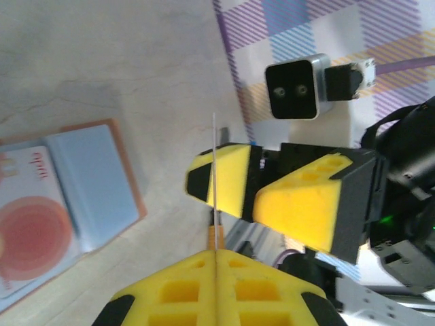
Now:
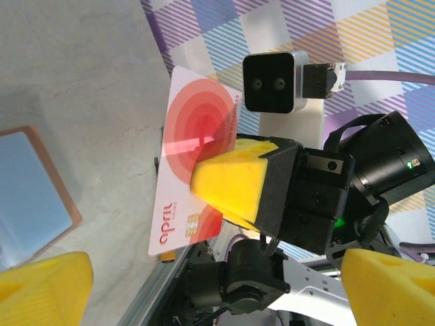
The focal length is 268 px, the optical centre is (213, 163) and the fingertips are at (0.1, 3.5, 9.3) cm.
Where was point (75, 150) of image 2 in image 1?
[146, 145]
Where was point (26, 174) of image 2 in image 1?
[106, 166]
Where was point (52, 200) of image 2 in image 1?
[124, 192]
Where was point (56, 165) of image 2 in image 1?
[129, 158]
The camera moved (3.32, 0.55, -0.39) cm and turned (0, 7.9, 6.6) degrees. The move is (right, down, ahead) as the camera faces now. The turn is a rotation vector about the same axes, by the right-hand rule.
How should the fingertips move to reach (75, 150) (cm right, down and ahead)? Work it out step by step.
In image 1: (146, 145)
Lens distortion: small
With the camera's turn undone = (146, 145) rotated by (0, -7.9, -6.6) degrees = (103, 155)
Disparity in x = 103 - 75 = 28 px
Pixels from centre = 103 - 213 = -110 px
Depth = (focal length * move right - pixels from centre * move ahead) / disparity = (268 * 3.32 - (-110) * (-0.39)) / 28 = (889.76 - 42.9) / 28 = 846.86 / 28 = 30.2 cm
Right of the camera ≈ -15.7 cm
Down from the camera ≈ -1.5 cm
From the fingertips = (right, down, depth) - fingertips = (-15.7, -1.5, 30.2) - (0.1, 3.5, 9.3) = (-15.8, -5.0, 20.9) cm
Would closing now pinch that exact spot? no
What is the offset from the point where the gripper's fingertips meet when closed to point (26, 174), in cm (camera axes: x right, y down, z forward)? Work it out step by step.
In image 1: (106, 166)
Lens distortion: small
With the camera's turn undone = (106, 166) rotated by (0, -7.9, -6.6) degrees = (62, 182)
Disparity in x = 62 - 26 = 36 px
Pixels from centre = 62 - 213 = -151 px
Depth = (focal length * move right - pixels from centre * move ahead) / disparity = (268 * 3.32 - (-151) * (-0.39)) / 36 = (889.76 - 58.89) / 36 = 830.87 / 36 = 23.1 cm
Right of the camera ≈ -16.3 cm
Down from the camera ≈ 1.0 cm
From the fingertips = (right, down, depth) - fingertips = (-16.3, 1.0, 23.1) - (0.1, 3.5, 9.3) = (-16.4, -2.5, 13.8) cm
Would closing now pinch that exact spot? no
